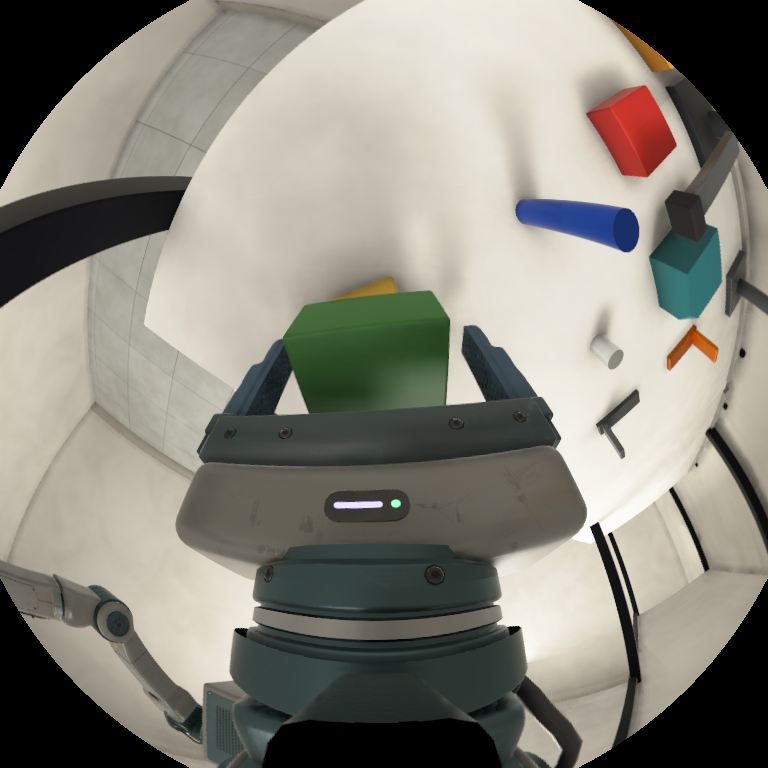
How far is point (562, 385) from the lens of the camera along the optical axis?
224 millimetres

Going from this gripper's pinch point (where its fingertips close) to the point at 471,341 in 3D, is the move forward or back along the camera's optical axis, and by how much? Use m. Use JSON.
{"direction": "back", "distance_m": 0.021}

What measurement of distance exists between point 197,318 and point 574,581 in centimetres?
384.2

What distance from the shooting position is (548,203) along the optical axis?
98mm

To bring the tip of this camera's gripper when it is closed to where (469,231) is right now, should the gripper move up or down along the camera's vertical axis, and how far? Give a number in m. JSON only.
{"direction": "up", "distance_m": 0.074}

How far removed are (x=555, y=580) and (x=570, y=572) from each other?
0.218 m

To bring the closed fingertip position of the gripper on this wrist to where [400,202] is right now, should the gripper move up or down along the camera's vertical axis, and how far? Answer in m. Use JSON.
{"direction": "up", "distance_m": 0.086}

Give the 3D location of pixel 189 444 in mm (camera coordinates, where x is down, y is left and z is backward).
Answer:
(469, 1509, -1580)

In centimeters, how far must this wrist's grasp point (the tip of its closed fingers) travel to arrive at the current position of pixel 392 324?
6.3

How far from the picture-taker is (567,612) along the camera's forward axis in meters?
1.643

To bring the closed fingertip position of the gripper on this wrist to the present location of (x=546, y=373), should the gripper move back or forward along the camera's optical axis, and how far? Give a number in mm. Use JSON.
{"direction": "forward", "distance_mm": 52}

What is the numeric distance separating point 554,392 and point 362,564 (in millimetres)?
265

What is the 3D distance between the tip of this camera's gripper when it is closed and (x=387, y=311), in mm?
54

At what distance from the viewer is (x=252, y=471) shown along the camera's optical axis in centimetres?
6.1

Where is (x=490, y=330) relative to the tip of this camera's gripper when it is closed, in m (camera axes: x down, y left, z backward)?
(-0.016, -0.088, -0.026)

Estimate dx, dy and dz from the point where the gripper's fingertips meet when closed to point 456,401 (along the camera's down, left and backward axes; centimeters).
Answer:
(4.1, -7.1, -6.9)

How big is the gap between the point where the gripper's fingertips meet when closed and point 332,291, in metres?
0.049

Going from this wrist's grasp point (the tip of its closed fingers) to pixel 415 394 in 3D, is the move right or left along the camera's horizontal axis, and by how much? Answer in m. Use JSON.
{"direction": "right", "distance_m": 0.020}

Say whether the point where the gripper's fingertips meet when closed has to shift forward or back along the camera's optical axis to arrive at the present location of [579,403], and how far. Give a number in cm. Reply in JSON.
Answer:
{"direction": "forward", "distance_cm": 7.9}

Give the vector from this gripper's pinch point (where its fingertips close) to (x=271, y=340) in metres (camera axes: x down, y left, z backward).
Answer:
(-0.009, 0.083, -0.026)
